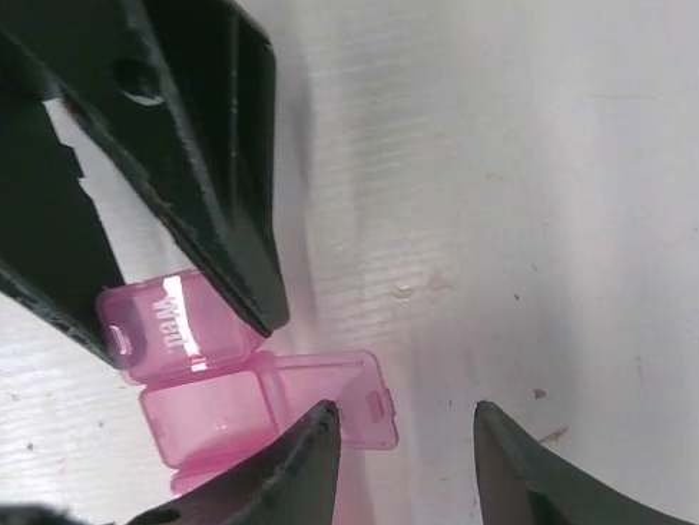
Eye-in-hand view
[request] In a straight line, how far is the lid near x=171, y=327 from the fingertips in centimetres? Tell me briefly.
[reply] Around 7.0cm, I'd say.
